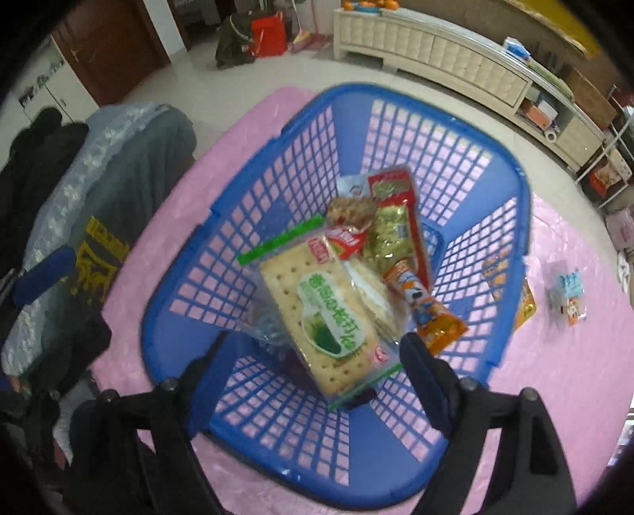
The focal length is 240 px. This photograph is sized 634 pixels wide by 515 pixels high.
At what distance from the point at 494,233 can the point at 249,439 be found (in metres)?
0.20

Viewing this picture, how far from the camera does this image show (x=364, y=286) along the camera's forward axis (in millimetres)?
190

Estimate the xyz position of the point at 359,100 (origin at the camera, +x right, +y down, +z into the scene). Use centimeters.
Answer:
(3.4, -13.6, 16.0)

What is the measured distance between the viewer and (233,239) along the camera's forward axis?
143mm

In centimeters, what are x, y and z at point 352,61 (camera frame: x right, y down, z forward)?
(20.5, -124.0, 104.2)

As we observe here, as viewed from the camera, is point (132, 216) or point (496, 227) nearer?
point (496, 227)

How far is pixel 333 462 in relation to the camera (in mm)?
103

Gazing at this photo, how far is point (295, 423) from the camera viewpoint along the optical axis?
0.424 feet

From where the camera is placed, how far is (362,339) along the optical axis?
0.505ft

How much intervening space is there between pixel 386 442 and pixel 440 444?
44 millimetres

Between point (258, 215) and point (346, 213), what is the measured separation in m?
0.10

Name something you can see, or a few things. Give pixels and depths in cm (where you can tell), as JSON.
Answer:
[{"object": "orange snack stick", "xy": [428, 305], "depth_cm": 15.5}, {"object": "cracker packet", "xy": [328, 312], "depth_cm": 15.6}, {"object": "small light-blue packet", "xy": [569, 295]}, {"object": "orange sachet", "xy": [525, 307], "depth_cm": 20.2}, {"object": "red-and-gold snack pack", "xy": [396, 221], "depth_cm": 21.9}, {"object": "blue basket", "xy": [511, 190], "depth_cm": 13.0}]

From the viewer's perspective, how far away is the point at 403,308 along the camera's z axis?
189mm

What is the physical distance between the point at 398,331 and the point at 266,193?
0.464ft

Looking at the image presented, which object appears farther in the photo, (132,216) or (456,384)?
(132,216)

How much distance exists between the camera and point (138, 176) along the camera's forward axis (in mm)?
385

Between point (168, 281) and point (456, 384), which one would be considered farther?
point (168, 281)

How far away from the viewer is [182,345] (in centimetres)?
12.2
